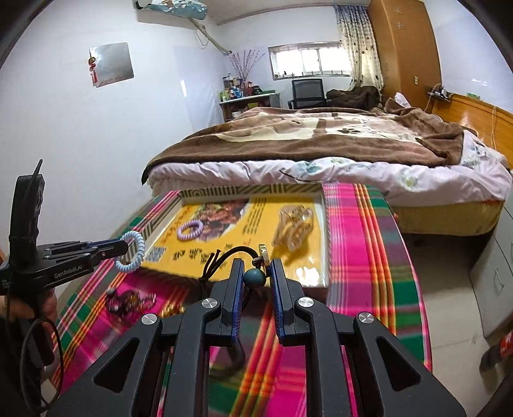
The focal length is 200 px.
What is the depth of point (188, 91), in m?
1.810
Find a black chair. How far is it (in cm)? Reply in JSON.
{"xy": [308, 91], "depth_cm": 223.0}
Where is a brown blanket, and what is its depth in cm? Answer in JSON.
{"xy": [321, 135], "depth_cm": 92.2}
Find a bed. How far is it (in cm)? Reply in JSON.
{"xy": [321, 167], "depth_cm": 62.6}
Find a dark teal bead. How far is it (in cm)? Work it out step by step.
Position in the image: (254, 278)
Edges: (250, 268), (258, 287)
Span in pixels = √((258 - 250)² + (287 - 268)²) = 21 px
Physical span ≈ 1.2 cm
Distance = focal length · physical span / span in pixels = 200 · 1.2 / 21 = 11.4 cm
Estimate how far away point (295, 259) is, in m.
0.267
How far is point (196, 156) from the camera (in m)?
0.831
